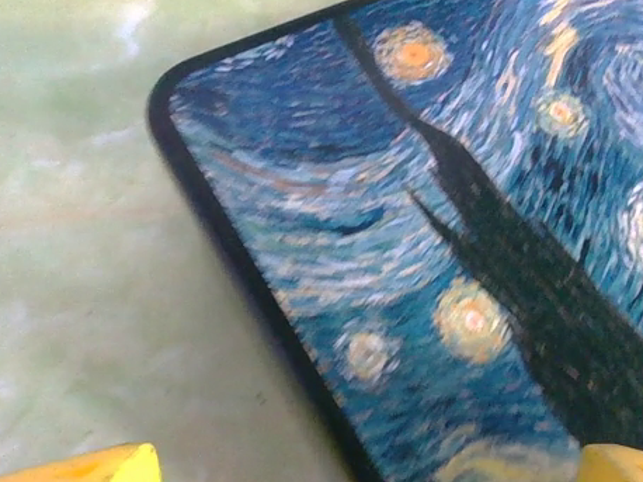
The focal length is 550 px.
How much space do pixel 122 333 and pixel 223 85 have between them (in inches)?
3.89

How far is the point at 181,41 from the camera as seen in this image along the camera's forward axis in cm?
22.9

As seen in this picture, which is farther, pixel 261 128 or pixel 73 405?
pixel 73 405

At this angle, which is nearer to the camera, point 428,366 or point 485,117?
point 428,366

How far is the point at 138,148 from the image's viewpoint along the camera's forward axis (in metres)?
0.209

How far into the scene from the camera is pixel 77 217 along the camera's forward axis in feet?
0.646

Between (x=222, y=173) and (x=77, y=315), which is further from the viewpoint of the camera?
(x=77, y=315)

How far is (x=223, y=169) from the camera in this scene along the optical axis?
11.2cm

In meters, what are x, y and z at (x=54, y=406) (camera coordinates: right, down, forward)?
(-0.082, 0.051, 0.172)

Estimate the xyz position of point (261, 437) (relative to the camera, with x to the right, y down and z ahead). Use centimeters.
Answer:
(-1.9, 6.1, 17.1)

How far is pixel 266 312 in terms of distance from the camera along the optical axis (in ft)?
0.332

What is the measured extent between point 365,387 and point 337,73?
6.8 cm

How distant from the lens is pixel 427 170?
11.5 cm

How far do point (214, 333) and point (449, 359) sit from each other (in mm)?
103

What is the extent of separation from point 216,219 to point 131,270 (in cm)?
9.5

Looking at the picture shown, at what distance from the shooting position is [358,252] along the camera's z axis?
0.349 feet

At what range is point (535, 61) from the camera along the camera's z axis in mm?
128

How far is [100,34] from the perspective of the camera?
227 millimetres

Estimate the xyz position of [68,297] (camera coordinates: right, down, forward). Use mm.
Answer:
(-83, 19, 186)

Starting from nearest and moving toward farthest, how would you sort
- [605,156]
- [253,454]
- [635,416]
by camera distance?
1. [635,416]
2. [605,156]
3. [253,454]

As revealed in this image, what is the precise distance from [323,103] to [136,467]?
7.8 centimetres

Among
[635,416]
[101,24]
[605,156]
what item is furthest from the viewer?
[101,24]

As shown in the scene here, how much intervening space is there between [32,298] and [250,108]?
11.3 centimetres
